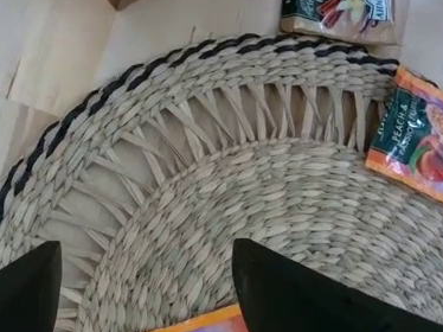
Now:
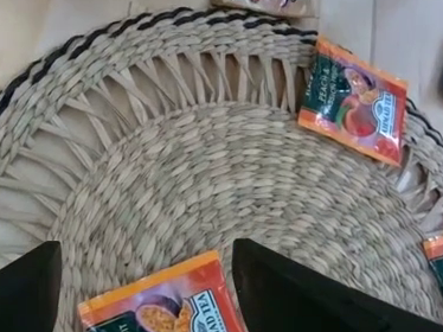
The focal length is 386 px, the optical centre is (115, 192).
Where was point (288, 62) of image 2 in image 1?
[361, 95]
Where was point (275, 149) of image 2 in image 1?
[337, 192]
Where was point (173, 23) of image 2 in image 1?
[237, 51]
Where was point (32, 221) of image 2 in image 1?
[81, 255]
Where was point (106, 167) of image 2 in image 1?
[157, 204]
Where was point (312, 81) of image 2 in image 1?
[386, 118]
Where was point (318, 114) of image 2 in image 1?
[388, 155]
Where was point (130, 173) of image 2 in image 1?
[182, 211]
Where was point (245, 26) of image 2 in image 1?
[316, 55]
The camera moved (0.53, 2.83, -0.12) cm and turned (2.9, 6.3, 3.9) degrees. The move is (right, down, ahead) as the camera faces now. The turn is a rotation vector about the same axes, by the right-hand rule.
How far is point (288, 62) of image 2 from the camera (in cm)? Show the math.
In image 1: (361, 95)
Lens distortion: small
With the camera's turn undone = (361, 95) rotated by (-2.9, -6.3, -3.9) degrees = (297, 107)
Parallax in y = 107 - 62 = 45 px
Pixels from centre = 107 - 192 = -85 px
Depth = (focal length * move down - pixels from centre * move ahead) / parallax = (386 * 2.83 - (-85) * (-0.12)) / 45 = (1092.38 - 10.2) / 45 = 1082.18 / 45 = 24.0 cm
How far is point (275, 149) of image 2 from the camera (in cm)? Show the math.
In image 1: (337, 192)
Lens distortion: small
With the camera's turn undone = (337, 192) rotated by (-2.9, -6.3, -3.9) degrees = (284, 198)
Parallax in y = 198 - 149 = 49 px
Pixels from centre = 198 - 192 = 6 px
Depth = (focal length * move down - pixels from centre * move ahead) / parallax = (386 * 2.83 - 6 * (-0.12)) / 49 = (1092.38 - (-0.72)) / 49 = 1093.1 / 49 = 22.3 cm
